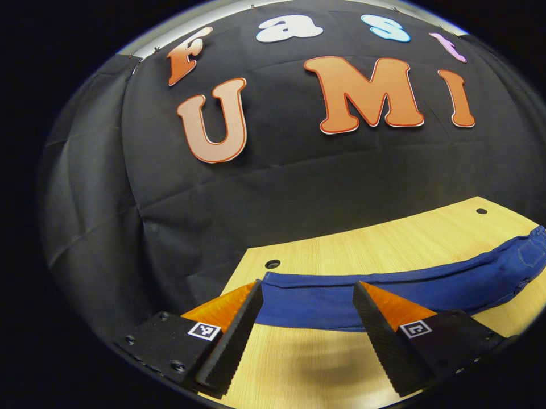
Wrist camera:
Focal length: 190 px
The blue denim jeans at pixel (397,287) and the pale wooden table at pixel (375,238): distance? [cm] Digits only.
25.5
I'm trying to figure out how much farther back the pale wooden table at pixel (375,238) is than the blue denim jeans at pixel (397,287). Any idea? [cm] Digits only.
23.1
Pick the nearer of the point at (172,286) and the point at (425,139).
point at (425,139)
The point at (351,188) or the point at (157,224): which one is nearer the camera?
point at (351,188)
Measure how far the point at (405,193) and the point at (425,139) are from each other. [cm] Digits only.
24.2
